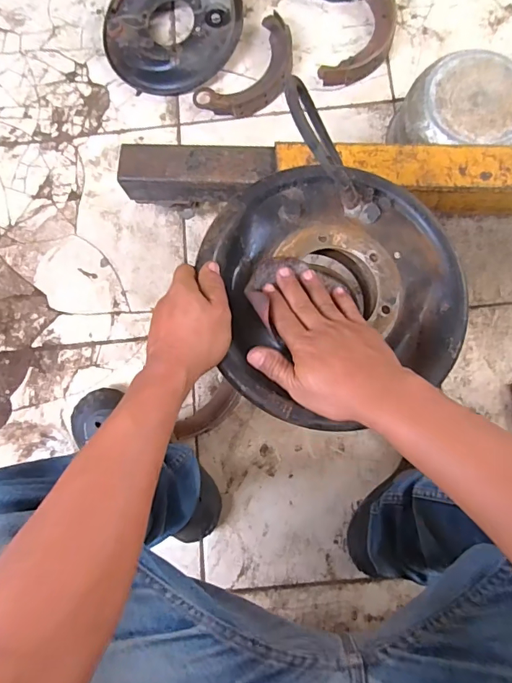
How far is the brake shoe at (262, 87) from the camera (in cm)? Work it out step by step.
Edge pixels: (281, 18), (198, 108)
Real size parallel to the image plane ≈ 23.4 cm
Size in pixels = √((281 − 198)² + (108 − 18)²) = 122 px
Focal length ≈ 450 px
Depth = focal length × real size ÷ size in pixels = 450 × 23.4 ÷ 122 = 86.3 cm
